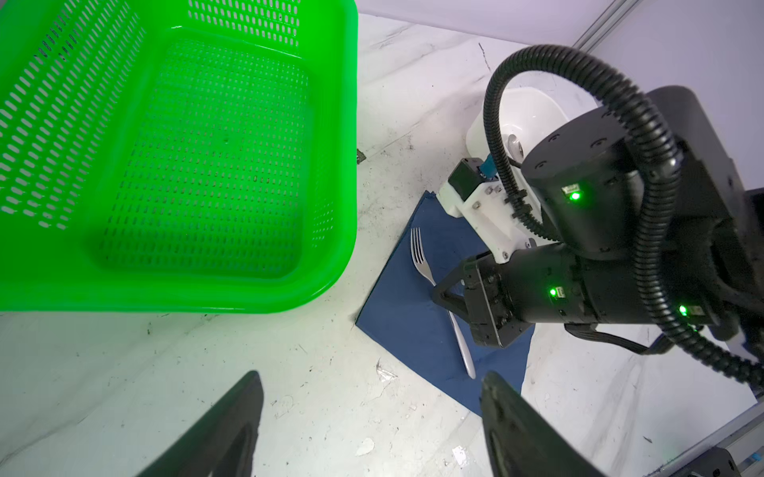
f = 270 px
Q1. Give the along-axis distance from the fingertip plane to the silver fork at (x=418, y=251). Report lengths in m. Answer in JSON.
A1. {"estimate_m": 0.230}

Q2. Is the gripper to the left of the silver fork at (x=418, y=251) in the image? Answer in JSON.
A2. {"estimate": true}

